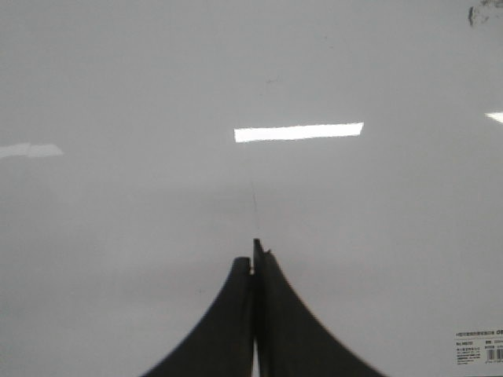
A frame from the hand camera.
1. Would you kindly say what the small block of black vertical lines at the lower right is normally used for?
It is a barcode, normally scanned to identify a product.
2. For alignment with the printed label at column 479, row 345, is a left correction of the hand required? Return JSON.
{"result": false}
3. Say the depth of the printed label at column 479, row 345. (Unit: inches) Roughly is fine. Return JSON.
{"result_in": 11}
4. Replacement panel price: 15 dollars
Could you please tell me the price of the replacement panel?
The replacement panel costs 15 dollars.
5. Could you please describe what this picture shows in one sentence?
A dark, pointed gripper tip is in front of a plain, pale grey surface with a bright strip of light across it and a small white label with a barcode in the lower right corner.
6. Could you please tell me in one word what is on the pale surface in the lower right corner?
Label
